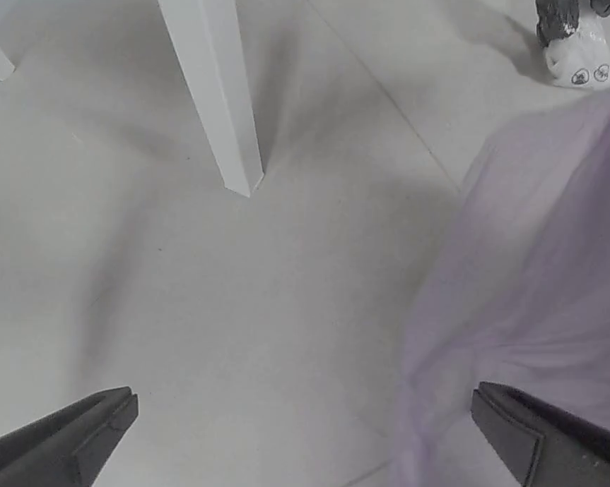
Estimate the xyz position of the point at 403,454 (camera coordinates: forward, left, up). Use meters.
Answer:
(0.250, -0.074, -0.159)

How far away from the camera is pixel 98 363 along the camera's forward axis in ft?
0.857

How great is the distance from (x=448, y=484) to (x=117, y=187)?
372 mm

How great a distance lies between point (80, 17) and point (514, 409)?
0.574 m

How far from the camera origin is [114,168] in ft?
1.030

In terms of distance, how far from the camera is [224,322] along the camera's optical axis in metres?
0.276

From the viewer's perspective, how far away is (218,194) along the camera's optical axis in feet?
1.014

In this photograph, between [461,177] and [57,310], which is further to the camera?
[461,177]

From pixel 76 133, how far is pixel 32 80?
0.126 m

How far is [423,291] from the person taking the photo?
0.290m

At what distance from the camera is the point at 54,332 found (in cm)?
26.6

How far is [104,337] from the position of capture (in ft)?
0.879

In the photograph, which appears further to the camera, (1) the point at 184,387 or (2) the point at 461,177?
(2) the point at 461,177

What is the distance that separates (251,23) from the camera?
37.7 cm

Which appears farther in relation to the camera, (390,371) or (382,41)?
(382,41)

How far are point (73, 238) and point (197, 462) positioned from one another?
21.5 centimetres

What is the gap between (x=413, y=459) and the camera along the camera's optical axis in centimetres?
24.9

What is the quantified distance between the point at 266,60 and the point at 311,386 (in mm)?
320

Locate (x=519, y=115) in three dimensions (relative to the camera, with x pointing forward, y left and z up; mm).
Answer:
(349, -235, 136)

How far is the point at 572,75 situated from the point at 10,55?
71.0cm

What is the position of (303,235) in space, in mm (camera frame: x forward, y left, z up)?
(301, 1, 7)

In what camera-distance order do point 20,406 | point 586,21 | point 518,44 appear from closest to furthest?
point 20,406, point 586,21, point 518,44

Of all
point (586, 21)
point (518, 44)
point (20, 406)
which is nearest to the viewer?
point (20, 406)
